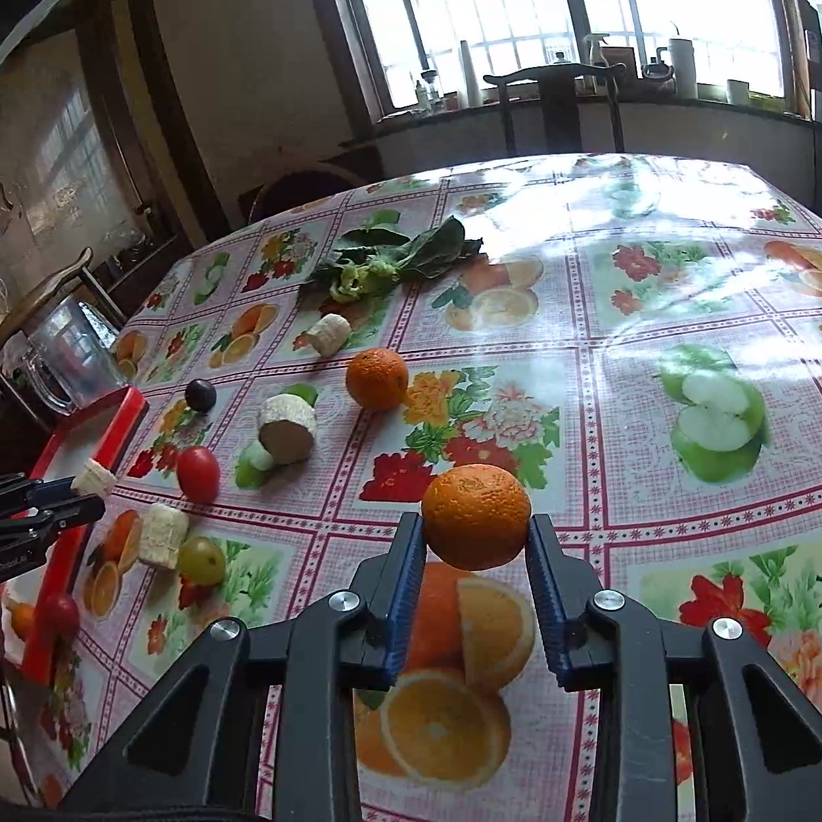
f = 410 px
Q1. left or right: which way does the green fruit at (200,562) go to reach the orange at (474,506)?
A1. Right

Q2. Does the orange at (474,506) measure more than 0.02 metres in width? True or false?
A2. True

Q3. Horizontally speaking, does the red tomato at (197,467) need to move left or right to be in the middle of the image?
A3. Right

